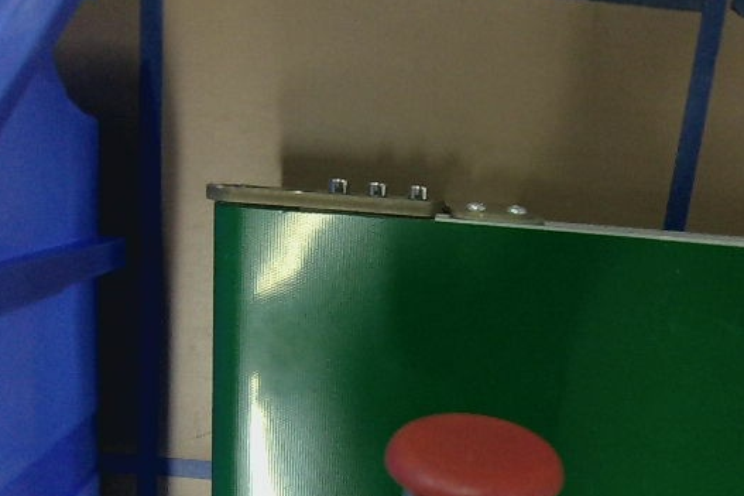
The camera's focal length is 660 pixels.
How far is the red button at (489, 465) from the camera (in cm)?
15.1
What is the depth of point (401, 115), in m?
0.298
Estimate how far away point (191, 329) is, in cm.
32.4
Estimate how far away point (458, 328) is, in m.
0.243
